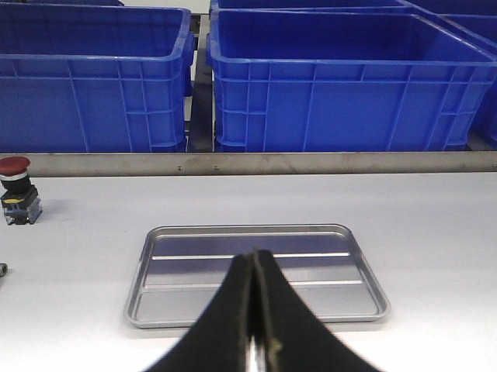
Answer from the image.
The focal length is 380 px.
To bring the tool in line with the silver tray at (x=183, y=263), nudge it left.
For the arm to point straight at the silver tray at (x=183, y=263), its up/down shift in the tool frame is 157 millimeters down.
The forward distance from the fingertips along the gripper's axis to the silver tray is 248 millimeters.
